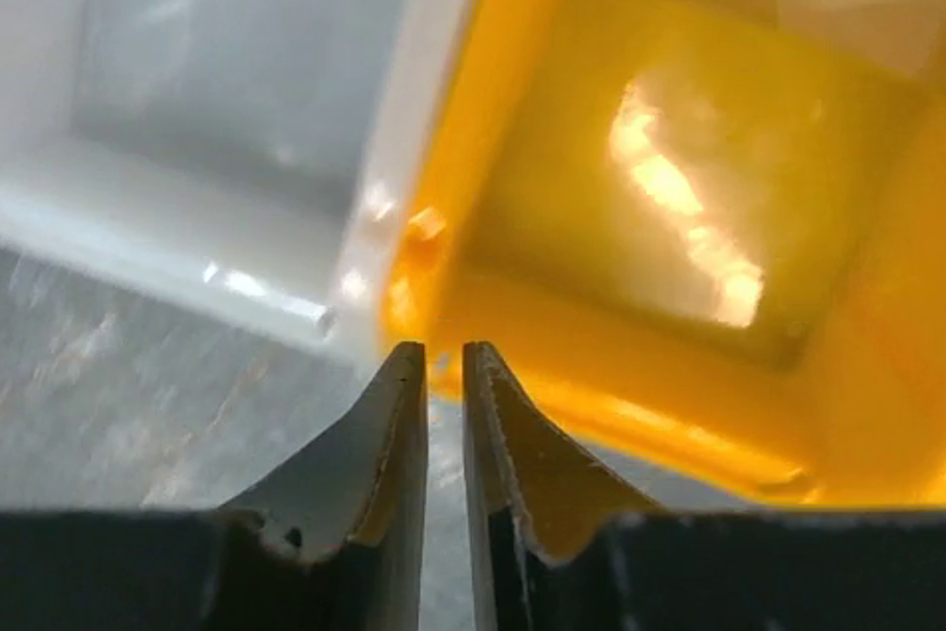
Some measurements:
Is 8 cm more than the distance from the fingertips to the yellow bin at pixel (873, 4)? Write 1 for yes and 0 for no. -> 0
